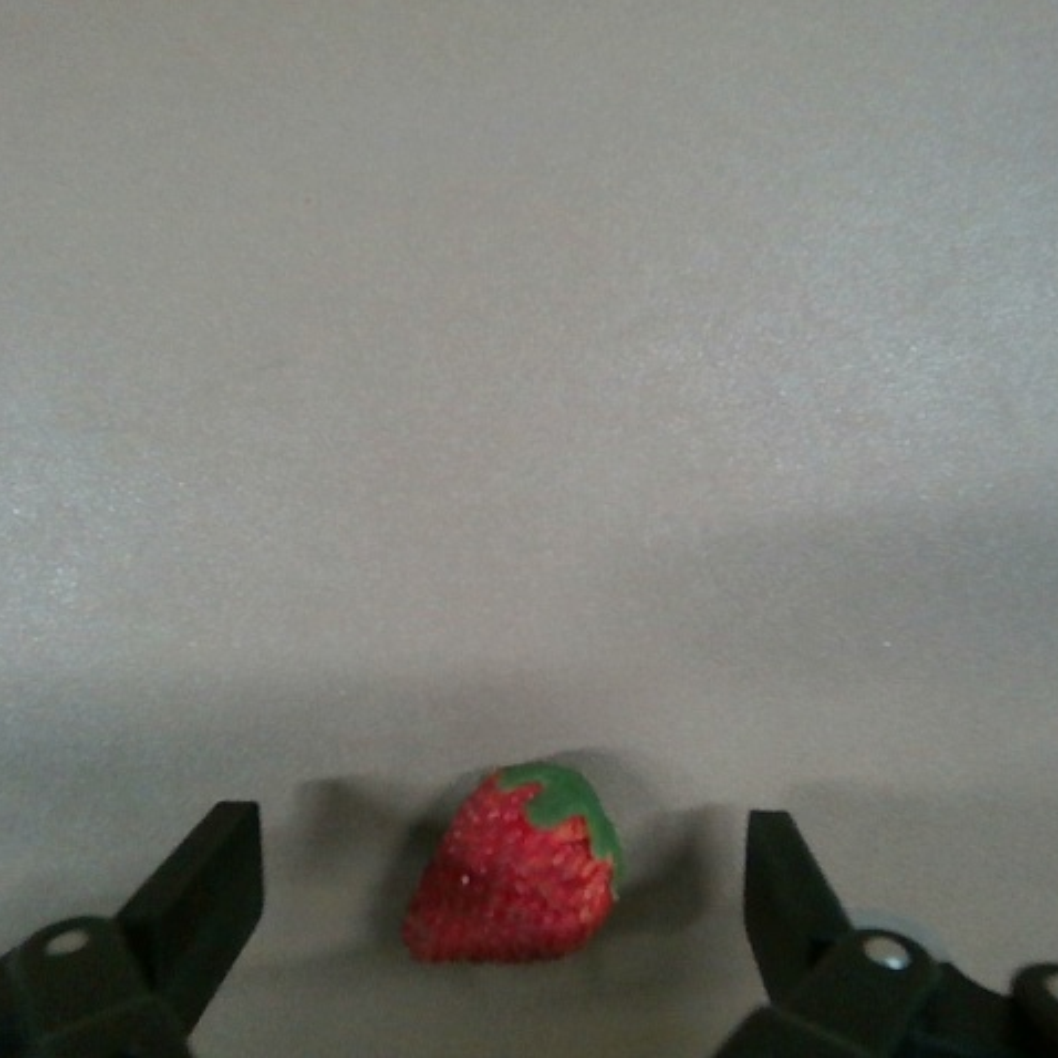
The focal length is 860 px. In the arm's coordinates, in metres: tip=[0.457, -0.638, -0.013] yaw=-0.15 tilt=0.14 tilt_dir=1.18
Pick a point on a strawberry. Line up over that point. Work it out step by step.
Strawberry: pixel (519, 879)
Going straight down, the gripper lands at: (504, 860)
Gap right in the image ≈ 0.003 m
Gap up in the image ≈ 0.007 m (measured in the arm's xy plane; from this camera angle, the point appears below the landing spot)
Image right, in the arm's axes = (cos(yaw), sin(yaw)) = (cos(-0.15), sin(-0.15)) = (0.989, -0.149)
Image up, in the arm's axes = (-sin(yaw), cos(yaw)) = (0.149, 0.989)
Move = gap right × image right + gap up × image up = 0.003 × (0.989, -0.149) + 0.007 × (0.149, 0.989) = (0.004, 0.006) m
New position = tip + move = (0.457, -0.638) + (0.004, 0.006) = (0.461, -0.632) m
Length of the move = √(0.004² + 0.006²) = 0.007 m
Lined up before the move (within 0.02 m)? 0.007 < 0.02, so yes
